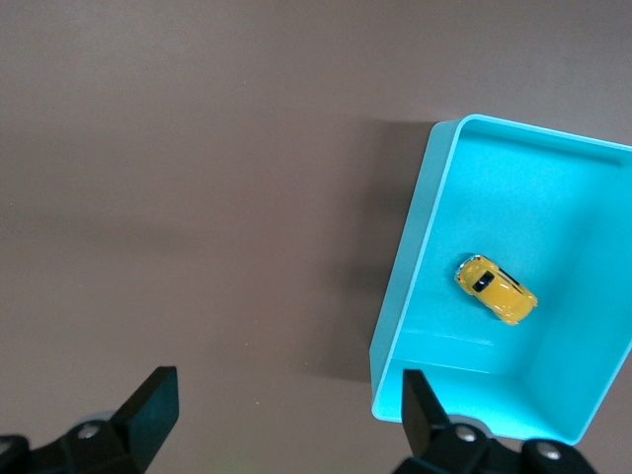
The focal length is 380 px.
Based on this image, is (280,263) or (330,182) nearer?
(330,182)

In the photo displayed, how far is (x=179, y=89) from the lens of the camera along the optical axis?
390mm

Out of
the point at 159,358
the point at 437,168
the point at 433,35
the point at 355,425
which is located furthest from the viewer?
the point at 355,425

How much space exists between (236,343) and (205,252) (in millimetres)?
127

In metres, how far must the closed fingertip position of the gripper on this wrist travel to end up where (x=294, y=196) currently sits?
0.284

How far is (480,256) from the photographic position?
1.454 feet

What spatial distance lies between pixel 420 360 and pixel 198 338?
287mm

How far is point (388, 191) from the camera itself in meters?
0.426

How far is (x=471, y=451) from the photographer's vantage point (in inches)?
3.81

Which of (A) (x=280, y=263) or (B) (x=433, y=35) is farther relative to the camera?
(A) (x=280, y=263)

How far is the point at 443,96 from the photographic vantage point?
395 mm

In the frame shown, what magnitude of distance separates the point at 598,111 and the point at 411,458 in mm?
457

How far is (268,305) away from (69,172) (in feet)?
0.877

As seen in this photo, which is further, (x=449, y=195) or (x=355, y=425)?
(x=355, y=425)

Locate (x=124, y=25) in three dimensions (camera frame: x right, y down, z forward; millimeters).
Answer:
(-189, -209, 370)

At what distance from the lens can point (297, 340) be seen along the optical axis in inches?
19.11

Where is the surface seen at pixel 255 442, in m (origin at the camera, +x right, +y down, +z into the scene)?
(-0.090, 0.290, 0.539)

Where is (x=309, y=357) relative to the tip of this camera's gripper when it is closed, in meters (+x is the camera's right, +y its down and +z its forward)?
(-0.001, 0.095, 0.331)

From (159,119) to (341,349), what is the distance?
13.51 inches

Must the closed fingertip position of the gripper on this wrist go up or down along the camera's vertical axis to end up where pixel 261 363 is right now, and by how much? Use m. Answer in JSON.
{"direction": "down", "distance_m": 0.103}

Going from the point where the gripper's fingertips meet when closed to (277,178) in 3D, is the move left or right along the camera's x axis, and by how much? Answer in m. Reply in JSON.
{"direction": "left", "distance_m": 0.034}

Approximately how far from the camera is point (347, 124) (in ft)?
1.321

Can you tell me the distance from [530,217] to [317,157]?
0.840 ft

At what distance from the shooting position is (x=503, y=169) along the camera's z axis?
421 mm

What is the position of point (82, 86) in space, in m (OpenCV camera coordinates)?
(-0.241, -0.156, 0.387)

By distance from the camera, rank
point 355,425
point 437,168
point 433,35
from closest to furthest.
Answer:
point 437,168, point 433,35, point 355,425

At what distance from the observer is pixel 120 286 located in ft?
1.506
